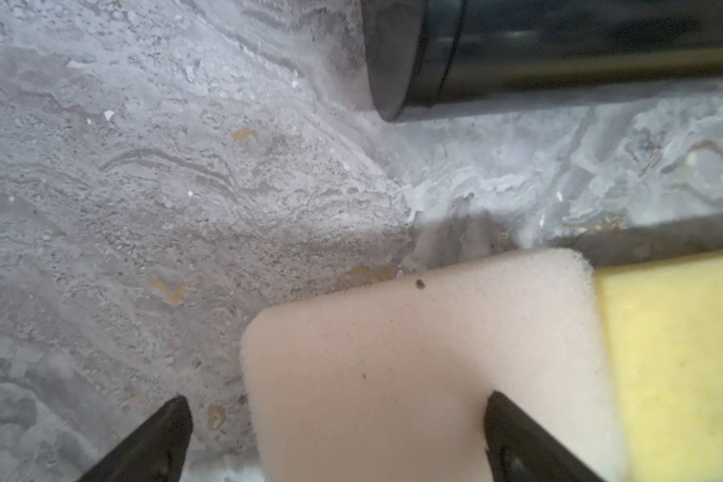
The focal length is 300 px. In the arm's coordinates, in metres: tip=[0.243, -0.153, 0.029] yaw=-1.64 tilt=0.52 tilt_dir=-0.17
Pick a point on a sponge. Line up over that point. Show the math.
Sponge: pixel (687, 312)
Going straight down, the gripper lands at: (333, 383)
Offset right in the image ≈ 0.115 m
Offset up in the image ≈ 0.028 m
Image right, in the arm's axes = (cos(yaw), sin(yaw)) = (cos(-1.64), sin(-1.64)) = (-0.069, -0.998)
Image up, in the arm's axes = (-sin(yaw), cos(yaw)) = (0.998, -0.069)
Move = offset right × image right + offset up × image up = 0.115 × (-0.069, -0.998) + 0.028 × (0.998, -0.069) = (0.020, -0.117) m
Target = tip + move = (0.243, -0.153) + (0.020, -0.117) = (0.263, -0.270) m
Distance to move = √(0.020² + (-0.117)²) = 0.119 m
Lined up to begin with (within 0.02 m)? 0.119 ≥ 0.02, so no
